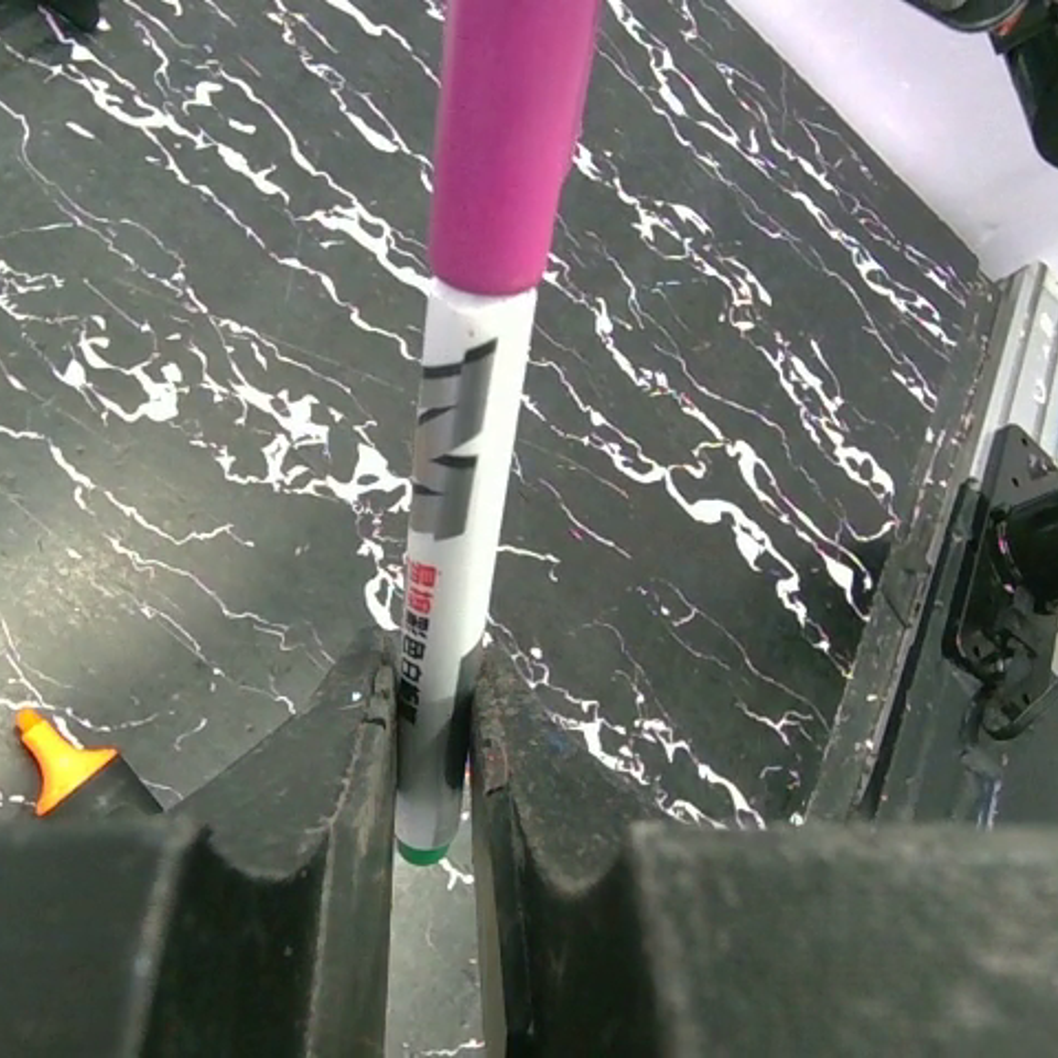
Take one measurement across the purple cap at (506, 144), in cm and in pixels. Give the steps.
True span ≈ 1.1 cm
Edge pixels: (438, 139), (572, 150)
Span in pixels = sqrt((572 - 438)^2 + (150 - 139)^2) = 134 px
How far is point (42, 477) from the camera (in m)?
0.310
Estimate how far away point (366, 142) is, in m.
0.436
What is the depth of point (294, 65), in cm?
43.3
